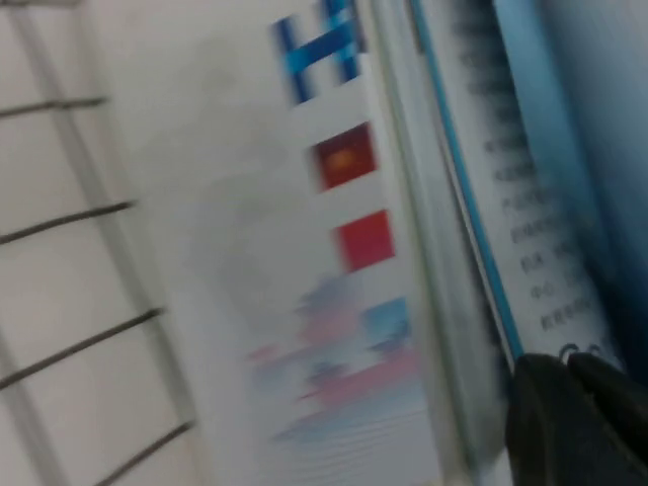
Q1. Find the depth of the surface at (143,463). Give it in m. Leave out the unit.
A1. 0.237

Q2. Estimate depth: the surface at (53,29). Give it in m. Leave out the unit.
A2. 0.286

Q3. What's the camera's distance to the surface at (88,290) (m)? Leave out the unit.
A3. 0.250

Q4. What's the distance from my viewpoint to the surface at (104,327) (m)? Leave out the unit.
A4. 0.247

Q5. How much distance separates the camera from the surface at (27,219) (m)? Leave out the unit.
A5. 0.246

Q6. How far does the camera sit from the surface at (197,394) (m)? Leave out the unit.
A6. 0.262

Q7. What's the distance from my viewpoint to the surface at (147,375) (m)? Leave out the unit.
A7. 0.248

